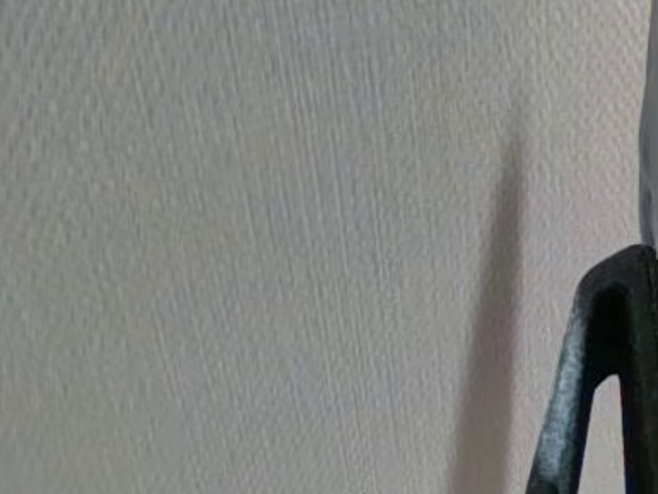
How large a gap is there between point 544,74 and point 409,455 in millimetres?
66

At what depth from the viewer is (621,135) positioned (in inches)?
6.20

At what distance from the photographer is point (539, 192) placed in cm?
15.9

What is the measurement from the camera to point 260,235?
15.1cm

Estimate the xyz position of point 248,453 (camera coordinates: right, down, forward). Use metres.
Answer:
(-0.011, 0.031, 0.170)

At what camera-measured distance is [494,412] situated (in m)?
0.18

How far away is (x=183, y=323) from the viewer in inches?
6.12

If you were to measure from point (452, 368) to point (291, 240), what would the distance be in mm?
36

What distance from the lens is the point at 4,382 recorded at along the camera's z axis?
0.501 feet

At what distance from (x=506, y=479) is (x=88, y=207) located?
0.286 ft

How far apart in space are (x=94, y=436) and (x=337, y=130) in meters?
0.06

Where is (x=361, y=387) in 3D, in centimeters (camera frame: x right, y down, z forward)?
(0.5, 2.1, 16.9)

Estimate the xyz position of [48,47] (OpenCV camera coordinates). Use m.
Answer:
(-0.029, -0.021, 0.132)

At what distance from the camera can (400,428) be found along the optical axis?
17.6 centimetres

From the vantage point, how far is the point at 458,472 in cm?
18.5

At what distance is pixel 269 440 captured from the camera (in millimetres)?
170
